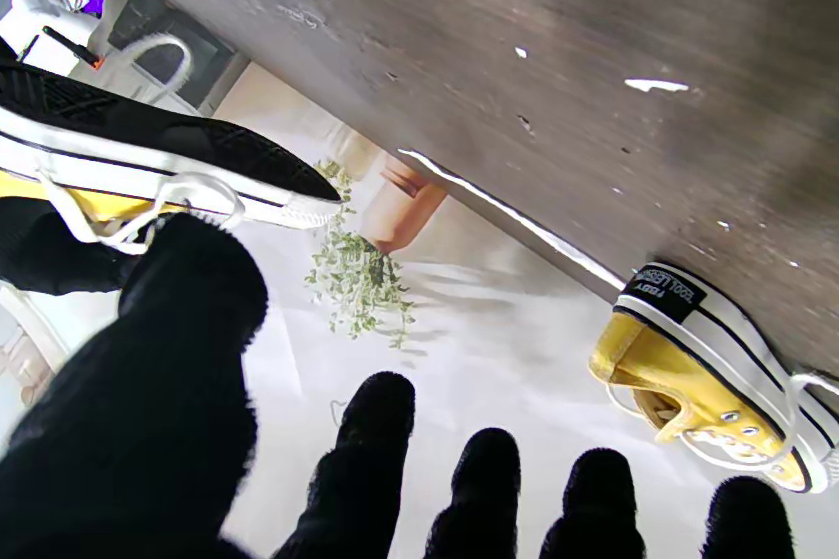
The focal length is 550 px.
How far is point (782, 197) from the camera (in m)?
0.141
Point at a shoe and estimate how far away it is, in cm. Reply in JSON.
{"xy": [685, 356], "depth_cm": 24.7}
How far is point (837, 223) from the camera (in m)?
0.132
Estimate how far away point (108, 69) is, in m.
0.846
